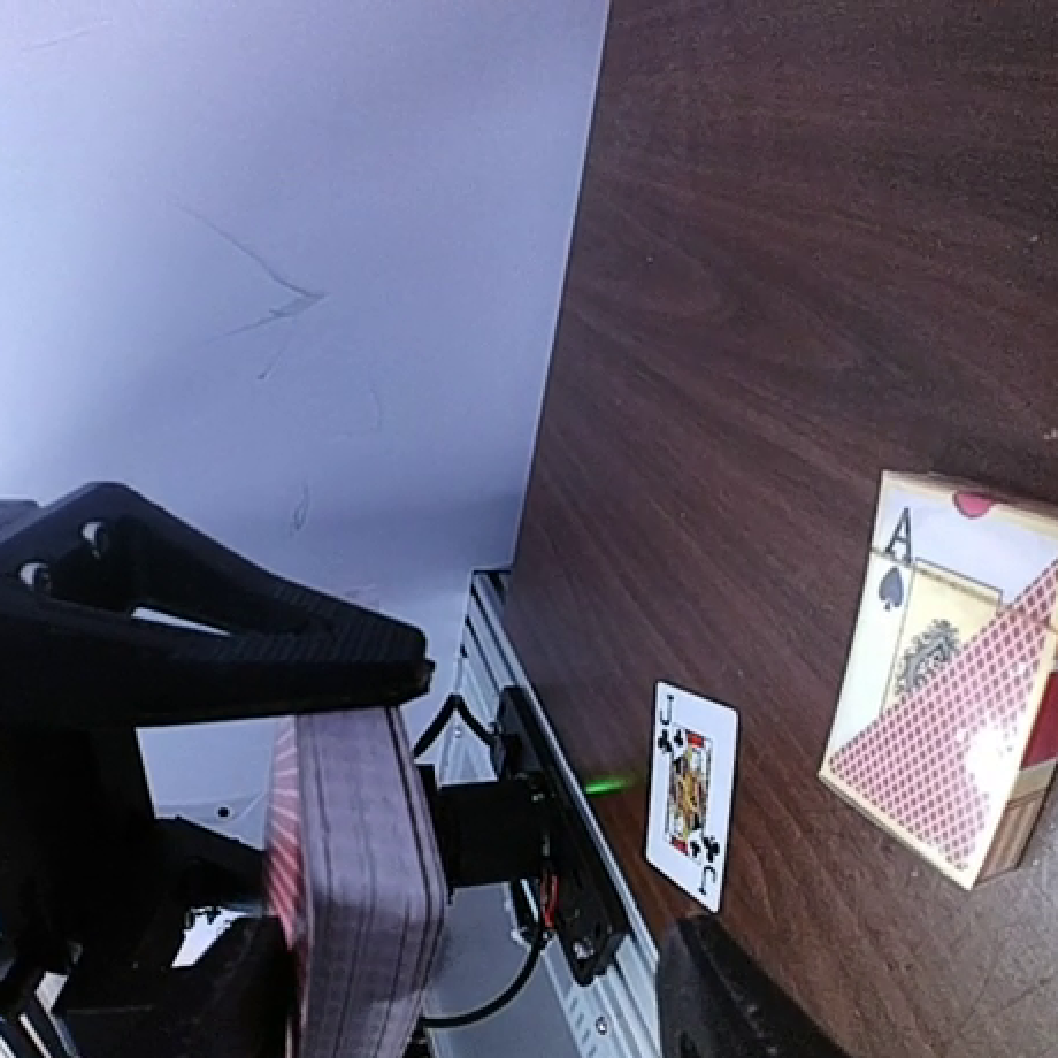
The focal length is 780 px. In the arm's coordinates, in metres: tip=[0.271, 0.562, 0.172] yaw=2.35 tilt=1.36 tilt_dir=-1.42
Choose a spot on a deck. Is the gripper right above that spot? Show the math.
Deck: at (364, 898)
Spot straight below the gripper: (476, 962)
Gap right in the image: about 0.011 m (measured in the arm's xy plane; from this camera angle, the point appears left of the landing spot)
Gap up in the image: about 0.012 m
Image right, in the arm's axes = (cos(yaw), sin(yaw)) = (cos(2.35), sin(2.35)) = (-0.703, 0.711)
Image up, in the arm's axes = (-sin(yaw), cos(yaw)) = (-0.711, -0.703)
Move = gap right * image right + gap up * image up = 0.011 * (-0.703, 0.711) + 0.012 * (-0.711, -0.703) = (-0.016, -0.001) m
Target = tip + move = (0.271, 0.562) + (-0.016, -0.001) = (0.255, 0.561) m
Distance to move = sqrt((-0.016)^2 + (-0.001)^2) = 0.016 m
Lined up (within 0.02 m)? 0.016 < 0.02, so yes
